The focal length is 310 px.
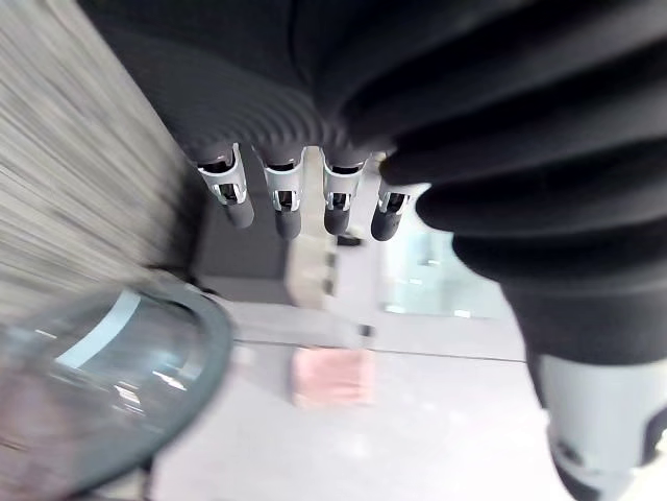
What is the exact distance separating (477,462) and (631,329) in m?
1.414

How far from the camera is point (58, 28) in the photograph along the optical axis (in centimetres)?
69.7

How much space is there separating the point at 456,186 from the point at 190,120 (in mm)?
74

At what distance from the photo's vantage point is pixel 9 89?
612mm

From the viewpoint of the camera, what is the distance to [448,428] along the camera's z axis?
122.7 cm

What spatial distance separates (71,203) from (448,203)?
959 mm

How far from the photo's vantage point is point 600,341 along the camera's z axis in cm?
10.1

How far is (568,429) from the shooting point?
13.6cm

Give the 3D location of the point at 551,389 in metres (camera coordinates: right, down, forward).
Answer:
(0.085, 0.052, 0.128)

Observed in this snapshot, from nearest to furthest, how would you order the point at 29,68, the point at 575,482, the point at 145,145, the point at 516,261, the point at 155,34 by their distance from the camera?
the point at 155,34 → the point at 516,261 → the point at 575,482 → the point at 29,68 → the point at 145,145

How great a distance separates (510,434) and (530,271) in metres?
1.464

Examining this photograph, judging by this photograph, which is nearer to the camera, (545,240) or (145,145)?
(545,240)

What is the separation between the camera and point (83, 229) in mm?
783

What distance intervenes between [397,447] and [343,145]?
1.343 m

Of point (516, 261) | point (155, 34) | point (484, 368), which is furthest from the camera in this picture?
point (484, 368)

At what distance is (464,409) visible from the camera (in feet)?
4.094

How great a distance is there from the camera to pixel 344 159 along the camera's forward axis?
12.0cm

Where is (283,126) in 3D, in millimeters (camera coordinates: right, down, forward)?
(-16, -37, 87)

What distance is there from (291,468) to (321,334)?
500 millimetres

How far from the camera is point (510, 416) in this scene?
124.3cm

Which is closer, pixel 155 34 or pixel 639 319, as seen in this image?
pixel 155 34

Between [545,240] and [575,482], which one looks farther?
[575,482]

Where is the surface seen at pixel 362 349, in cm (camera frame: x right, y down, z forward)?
(8.2, 36.0, 128.1)
